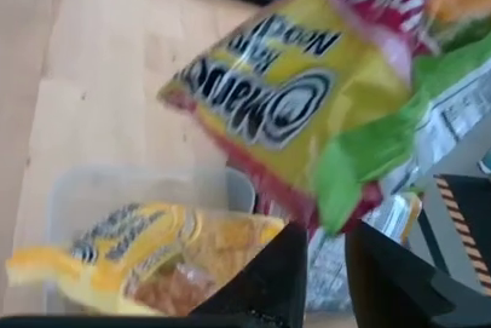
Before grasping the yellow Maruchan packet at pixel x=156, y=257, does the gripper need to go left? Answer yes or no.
yes
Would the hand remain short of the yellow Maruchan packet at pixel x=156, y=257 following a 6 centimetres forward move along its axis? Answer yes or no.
yes
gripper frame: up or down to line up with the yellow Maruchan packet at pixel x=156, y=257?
down
